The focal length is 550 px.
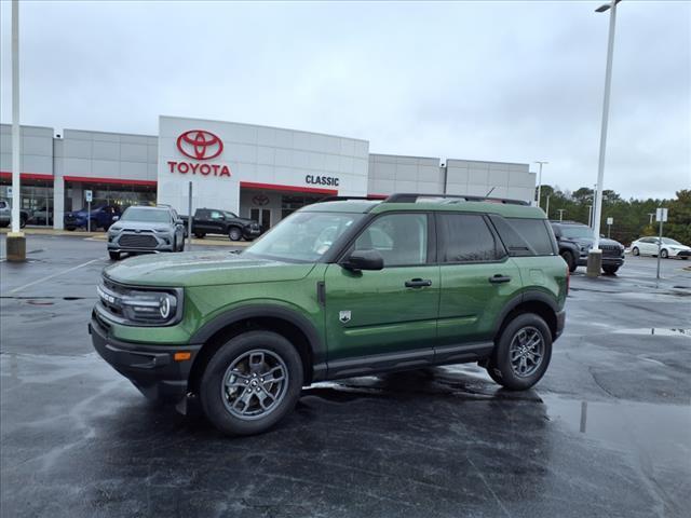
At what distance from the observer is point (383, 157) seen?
45.9m

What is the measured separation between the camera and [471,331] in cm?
514

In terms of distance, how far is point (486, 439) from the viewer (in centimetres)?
429

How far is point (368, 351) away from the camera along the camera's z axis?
4551mm

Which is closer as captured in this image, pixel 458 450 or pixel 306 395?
pixel 458 450

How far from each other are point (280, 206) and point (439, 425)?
3969cm

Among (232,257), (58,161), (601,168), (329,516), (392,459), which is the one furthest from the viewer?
(58,161)

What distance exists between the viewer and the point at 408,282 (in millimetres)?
4688

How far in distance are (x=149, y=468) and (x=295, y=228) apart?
2470mm

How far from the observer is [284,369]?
4.22 m

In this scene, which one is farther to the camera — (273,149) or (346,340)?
(273,149)

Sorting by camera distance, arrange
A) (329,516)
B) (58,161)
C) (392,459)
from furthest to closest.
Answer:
(58,161), (392,459), (329,516)

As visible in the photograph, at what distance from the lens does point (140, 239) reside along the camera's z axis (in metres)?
16.7

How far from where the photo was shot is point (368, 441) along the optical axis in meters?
4.14

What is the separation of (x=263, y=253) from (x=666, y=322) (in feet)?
29.3

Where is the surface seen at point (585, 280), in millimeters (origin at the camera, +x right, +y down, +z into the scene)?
(8072, 707, 18391)

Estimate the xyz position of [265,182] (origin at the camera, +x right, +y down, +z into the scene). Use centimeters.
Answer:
(-553, -524, 3766)

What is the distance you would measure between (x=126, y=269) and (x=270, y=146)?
34.2m

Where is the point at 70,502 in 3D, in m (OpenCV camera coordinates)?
(-1.58, 1.40, 3.14)

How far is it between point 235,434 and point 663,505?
287cm

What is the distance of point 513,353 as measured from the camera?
555 centimetres

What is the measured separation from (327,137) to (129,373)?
36.9 meters

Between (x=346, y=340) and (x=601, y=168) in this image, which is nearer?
(x=346, y=340)
